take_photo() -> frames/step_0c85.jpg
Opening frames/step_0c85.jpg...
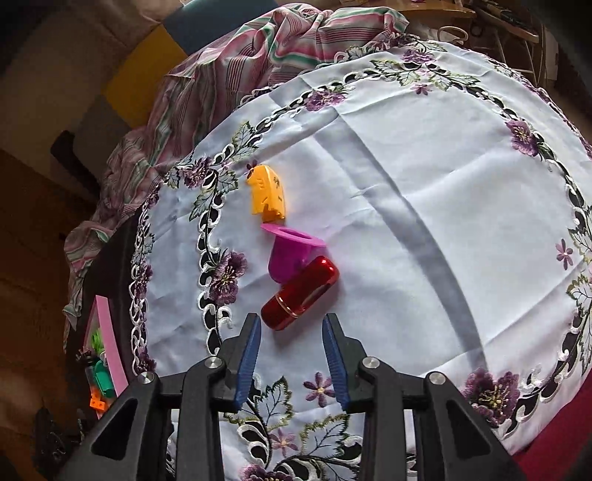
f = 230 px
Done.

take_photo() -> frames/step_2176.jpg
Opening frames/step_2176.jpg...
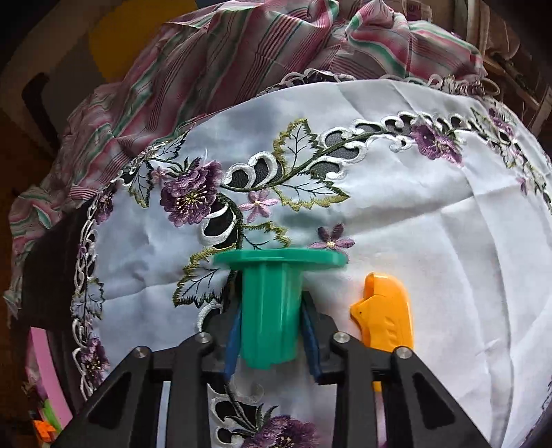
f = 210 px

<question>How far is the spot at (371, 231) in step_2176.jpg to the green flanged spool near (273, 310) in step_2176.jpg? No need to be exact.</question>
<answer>It's about 8 cm.</answer>
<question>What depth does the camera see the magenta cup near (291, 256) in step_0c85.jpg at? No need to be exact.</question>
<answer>Roughly 19 cm.</answer>
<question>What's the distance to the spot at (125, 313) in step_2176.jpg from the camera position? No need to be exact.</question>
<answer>14 cm or so.</answer>
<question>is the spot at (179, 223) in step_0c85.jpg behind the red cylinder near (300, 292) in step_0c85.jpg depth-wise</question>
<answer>yes</answer>
